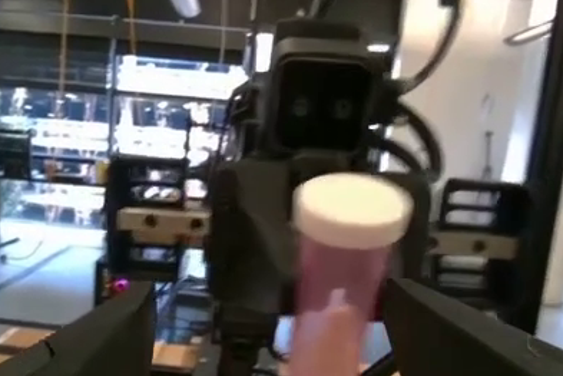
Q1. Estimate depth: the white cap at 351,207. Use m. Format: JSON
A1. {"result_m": 0.108}

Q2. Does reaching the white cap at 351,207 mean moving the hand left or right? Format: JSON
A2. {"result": "right"}

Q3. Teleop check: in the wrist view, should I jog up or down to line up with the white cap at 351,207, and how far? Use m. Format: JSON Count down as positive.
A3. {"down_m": -0.021}

